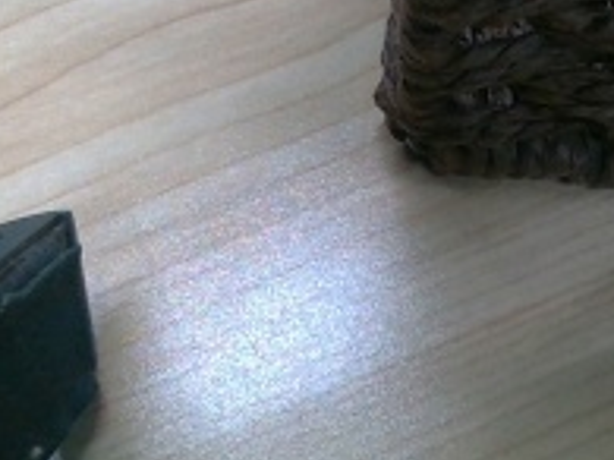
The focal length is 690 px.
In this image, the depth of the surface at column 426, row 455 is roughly 3.5 inches.
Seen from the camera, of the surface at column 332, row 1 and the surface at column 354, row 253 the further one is the surface at column 332, row 1.
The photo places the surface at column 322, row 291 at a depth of 3.9 inches.
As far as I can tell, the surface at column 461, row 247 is 4.0 inches from the camera.
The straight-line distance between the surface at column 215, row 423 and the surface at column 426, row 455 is 1.1 inches.
